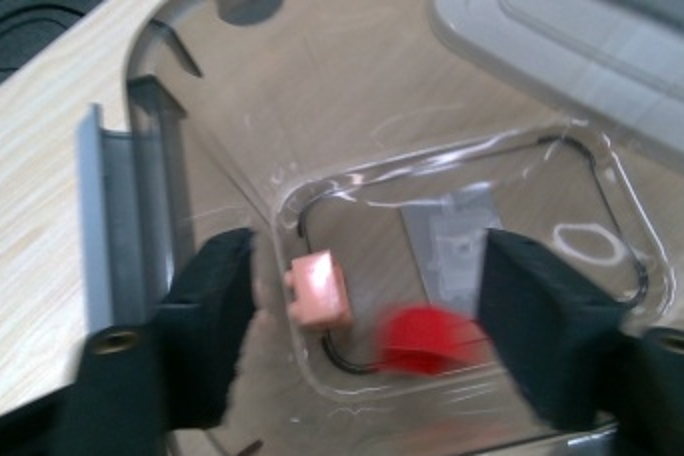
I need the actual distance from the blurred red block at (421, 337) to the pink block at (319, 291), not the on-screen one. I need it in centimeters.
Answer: Approximately 5.8 centimeters.
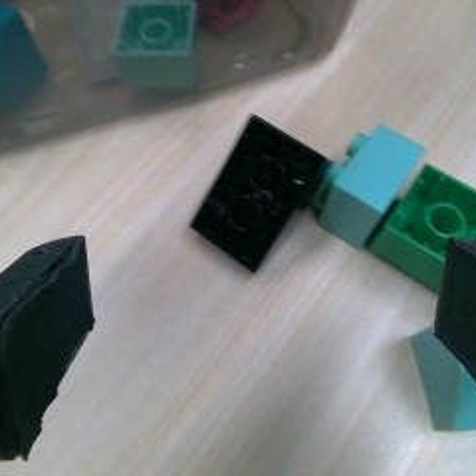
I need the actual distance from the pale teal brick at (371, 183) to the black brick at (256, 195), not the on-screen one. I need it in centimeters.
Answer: Approximately 4.0 centimeters.
